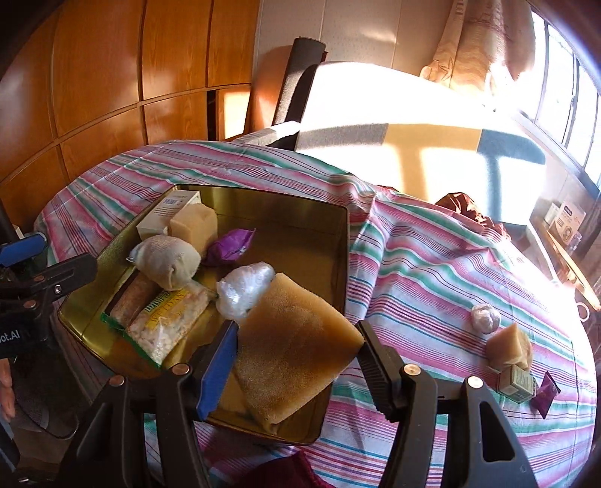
Work out which of the plastic-wrapped ball at (244, 289) and the large tan sponge is closer to the camera.
Options: the plastic-wrapped ball | the large tan sponge
the large tan sponge
is the purple packet over 0.01 m wide
Options: No | Yes
Yes
How far is the small wrapped ball at (485, 317) from me, looking through this camera?
Options: 0.219 m | 0.111 m
0.219 m
The purple packet, length end to end?
Options: 0.118 m | 0.063 m
0.063 m
